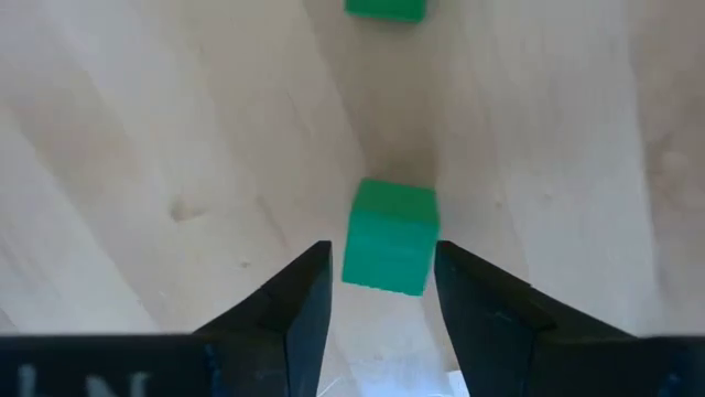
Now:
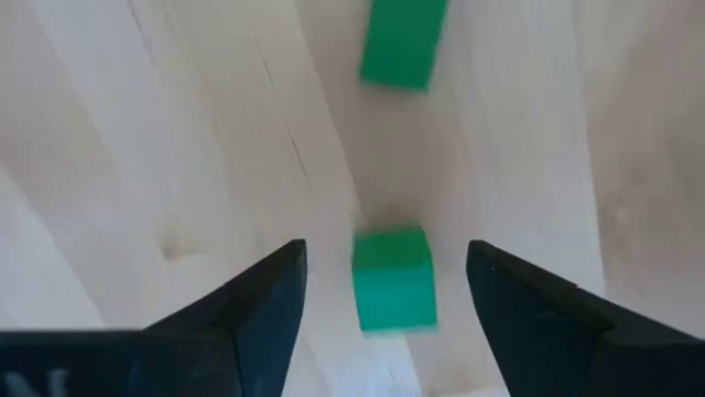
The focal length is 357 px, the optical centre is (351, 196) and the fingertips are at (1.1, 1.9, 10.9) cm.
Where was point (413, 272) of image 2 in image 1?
[416, 229]
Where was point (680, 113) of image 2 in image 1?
out of view
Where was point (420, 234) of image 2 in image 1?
[429, 196]
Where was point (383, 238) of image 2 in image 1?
[386, 190]
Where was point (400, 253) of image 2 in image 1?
[404, 208]
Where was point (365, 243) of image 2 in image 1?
[366, 191]
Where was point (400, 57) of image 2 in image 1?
out of view
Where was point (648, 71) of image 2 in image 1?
out of view
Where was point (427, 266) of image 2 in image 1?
[432, 228]
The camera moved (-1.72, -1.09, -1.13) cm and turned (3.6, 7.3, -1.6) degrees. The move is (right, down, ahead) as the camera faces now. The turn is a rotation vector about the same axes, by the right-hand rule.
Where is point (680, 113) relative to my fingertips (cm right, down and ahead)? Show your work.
Match in image 1: out of view, so can't triangulate
Depth ≈ 13.6 cm
Right of the camera ≈ 12.8 cm
Down from the camera ≈ -3.2 cm
Offset = (right, down, depth) − fingertips = (12.8, -3.2, 13.6) − (1.1, 1.9, 10.9) = (11.7, -5.1, 2.7) cm
Between the fingers? no
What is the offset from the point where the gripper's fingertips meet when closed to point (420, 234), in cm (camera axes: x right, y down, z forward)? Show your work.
Match in image 1: (429, 196)
Lens distortion: small
Without the rotation = (429, 196) rotated by (-3.6, -7.3, 1.6) degrees = (382, 220)
Parallax in x = 382 − 420 = -38 px
Pixels from centre = 382 − 351 = 31 px
Depth = (focal length × move right − pixels from centre × move ahead) / parallax = (357 × (-1.72) − 31 × (-1.13)) / (-38) = (-614.04 − (-35.03)) / (-38) = -579.01 / (-38) = 15.2 cm
Right of the camera = (x − centre x) × depth / focal length = (420 − 351) × 15.2 / 357 = 2.9 cm
Down from the camera = (y − centre y) × depth / focal length = (234 − 196) × 15.2 / 357 = 1.6 cm
Offset = (right, down, depth) − fingertips = (2.9, 1.6, 15.2) − (1.1, 1.9, 10.9) = (1.8, -0.3, 4.3) cm
Between the fingers? no
